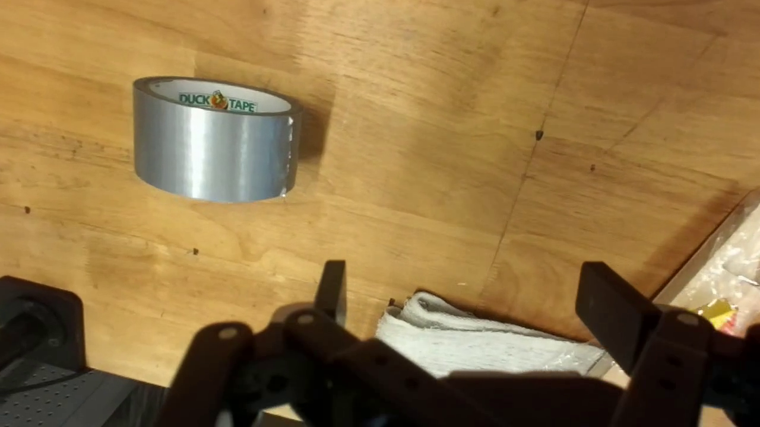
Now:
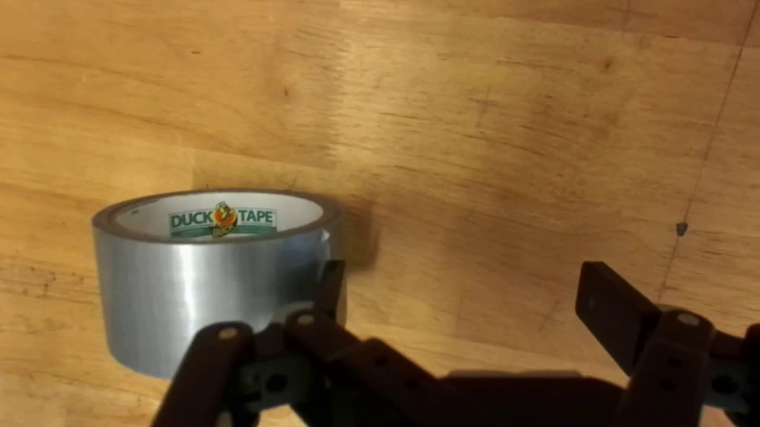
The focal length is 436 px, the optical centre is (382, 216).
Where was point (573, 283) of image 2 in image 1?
[464, 170]
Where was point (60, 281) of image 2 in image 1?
[85, 148]
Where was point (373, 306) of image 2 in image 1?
[323, 180]
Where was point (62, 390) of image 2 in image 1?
[86, 235]
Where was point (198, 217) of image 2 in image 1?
[199, 99]
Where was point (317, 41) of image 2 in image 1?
out of view
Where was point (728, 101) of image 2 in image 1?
[574, 44]
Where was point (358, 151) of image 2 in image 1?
[317, 61]
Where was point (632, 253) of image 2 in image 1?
[504, 151]
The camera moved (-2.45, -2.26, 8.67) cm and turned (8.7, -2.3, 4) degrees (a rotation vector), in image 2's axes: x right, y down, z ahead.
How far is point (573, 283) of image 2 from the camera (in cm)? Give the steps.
Match in image 1: (464, 170)
Lens distortion: small
Corrected for the turn = (464, 170) rotated by (-8.7, 2.3, -4) degrees = (481, 230)
Parallax in x = 481 − 573 = -92 px
Pixels from centre = 481 − 382 = 99 px
Depth = (focal length × move right − pixels from centre × move ahead) / parallax = (436 × (-2.45) − 99 × 8.67) / (-92) = (-1068.2 − 858.33) / (-92) = -1926.53 / (-92) = 20.9 cm
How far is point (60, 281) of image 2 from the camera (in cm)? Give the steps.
Match in image 1: (85, 148)
Lens distortion: small
Corrected for the turn = (85, 148) rotated by (-8.7, 2.3, -4) degrees = (111, 235)
Parallax in x = 111 − 60 = 51 px
Pixels from centre = 111 − 382 = -271 px
Depth = (focal length × move right − pixels from centre × move ahead) / parallax = (436 × (-2.45) − (-271) × 8.67) / 51 = (-1068.2 − (-2349.57)) / 51 = 1281.37 / 51 = 25.1 cm
